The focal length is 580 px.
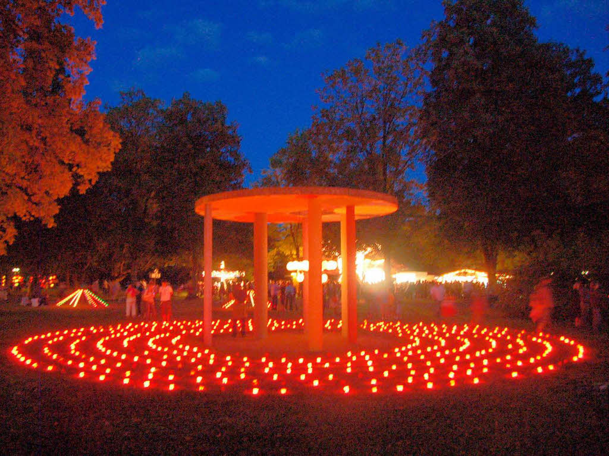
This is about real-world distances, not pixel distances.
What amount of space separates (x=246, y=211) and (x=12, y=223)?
24.6 feet

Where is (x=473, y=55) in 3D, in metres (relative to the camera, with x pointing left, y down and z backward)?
(-7.63, -7.77, -26.00)

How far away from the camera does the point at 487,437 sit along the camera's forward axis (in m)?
6.14

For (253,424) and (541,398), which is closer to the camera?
(253,424)

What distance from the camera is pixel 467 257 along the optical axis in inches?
2115

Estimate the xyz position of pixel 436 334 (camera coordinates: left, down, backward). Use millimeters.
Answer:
(-3950, 3192, -17297)

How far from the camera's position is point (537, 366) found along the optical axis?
11164mm

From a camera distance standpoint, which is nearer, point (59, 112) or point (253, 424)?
point (253, 424)

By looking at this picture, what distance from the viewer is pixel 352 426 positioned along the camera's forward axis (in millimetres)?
6699

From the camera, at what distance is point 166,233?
38.4 metres

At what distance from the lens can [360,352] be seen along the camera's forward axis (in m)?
13.1

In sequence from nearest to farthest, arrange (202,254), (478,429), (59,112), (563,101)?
1. (478,429)
2. (59,112)
3. (563,101)
4. (202,254)

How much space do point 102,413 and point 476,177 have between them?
2154cm

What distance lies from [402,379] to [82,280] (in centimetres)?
3914

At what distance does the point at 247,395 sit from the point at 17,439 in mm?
3338

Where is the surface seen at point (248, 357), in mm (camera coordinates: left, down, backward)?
(1211, 2823, -12562)

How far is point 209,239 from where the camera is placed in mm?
14406

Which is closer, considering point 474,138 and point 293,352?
point 293,352

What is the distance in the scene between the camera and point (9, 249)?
96.1 feet

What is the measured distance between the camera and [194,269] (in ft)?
139

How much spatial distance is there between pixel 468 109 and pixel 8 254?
2374 centimetres

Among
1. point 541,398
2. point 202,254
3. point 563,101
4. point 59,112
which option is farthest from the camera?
point 202,254

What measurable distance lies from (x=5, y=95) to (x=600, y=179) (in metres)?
16.7
